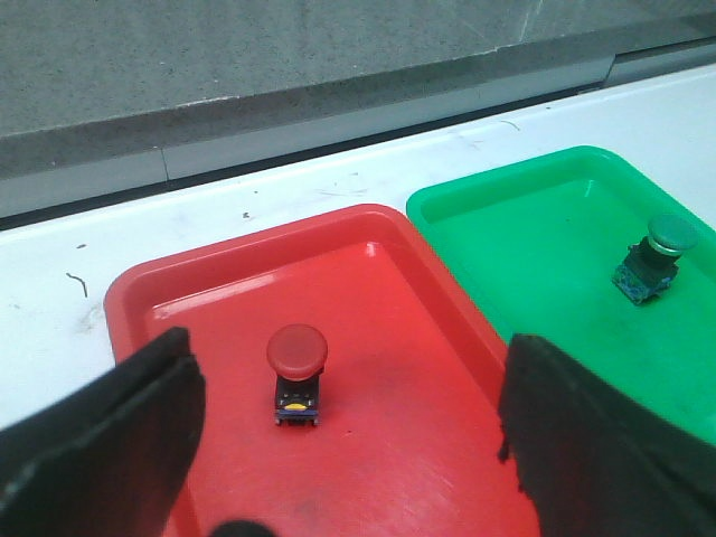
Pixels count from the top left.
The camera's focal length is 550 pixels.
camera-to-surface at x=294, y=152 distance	60.2 cm
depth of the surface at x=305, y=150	60.8 cm
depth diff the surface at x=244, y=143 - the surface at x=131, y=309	13.7 cm
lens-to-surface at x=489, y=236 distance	53.4 cm
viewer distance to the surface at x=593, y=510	8.1 cm
